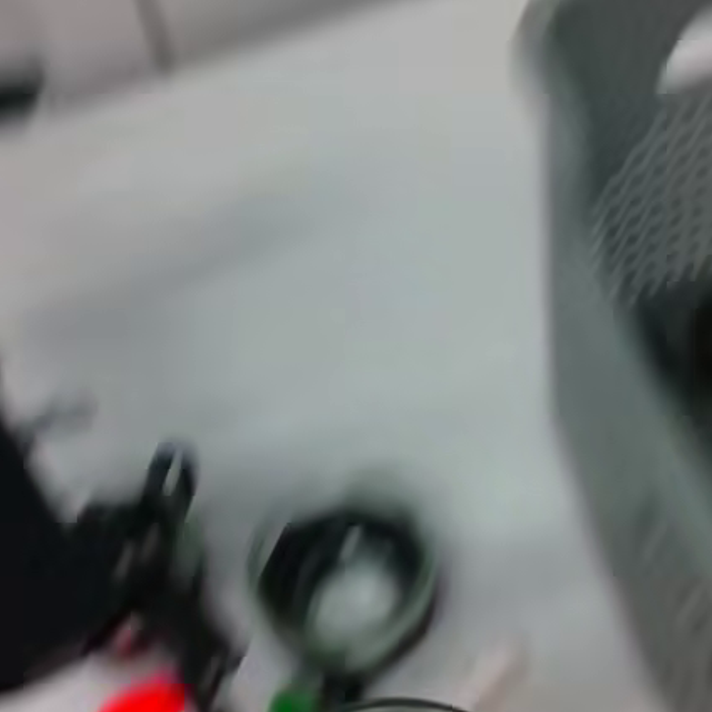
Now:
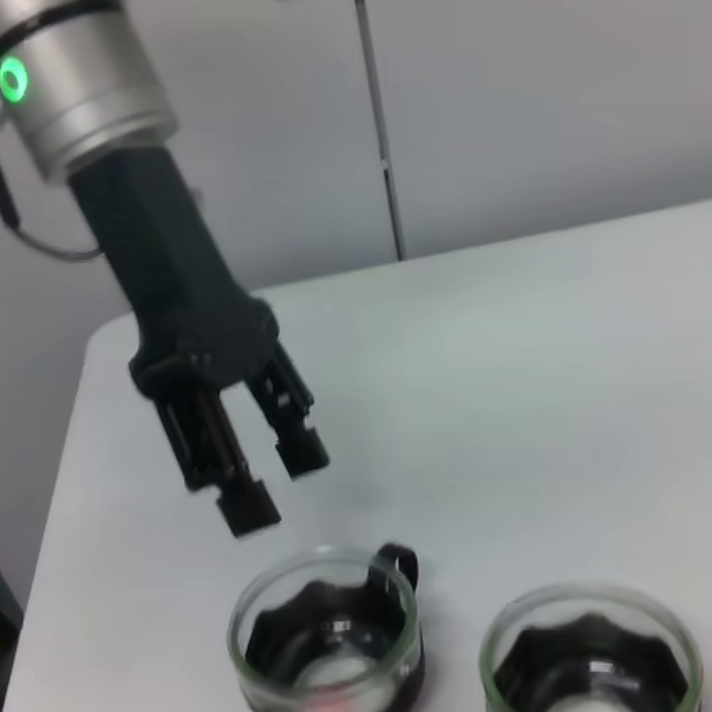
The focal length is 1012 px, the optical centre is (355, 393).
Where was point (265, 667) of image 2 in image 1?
hidden
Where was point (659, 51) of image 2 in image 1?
out of view
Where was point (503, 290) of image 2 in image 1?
[280, 98]
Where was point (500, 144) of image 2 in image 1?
out of view
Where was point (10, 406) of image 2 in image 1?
out of view
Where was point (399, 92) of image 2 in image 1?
out of view
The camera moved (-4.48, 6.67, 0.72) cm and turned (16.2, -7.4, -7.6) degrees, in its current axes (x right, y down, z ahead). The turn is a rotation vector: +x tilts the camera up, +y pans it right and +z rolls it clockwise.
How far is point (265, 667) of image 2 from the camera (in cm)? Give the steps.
In image 1: hidden, so can't triangulate
Depth ~ 41.3 cm
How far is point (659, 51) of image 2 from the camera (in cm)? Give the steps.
In image 1: out of view, so can't triangulate
Depth ~ 66.2 cm
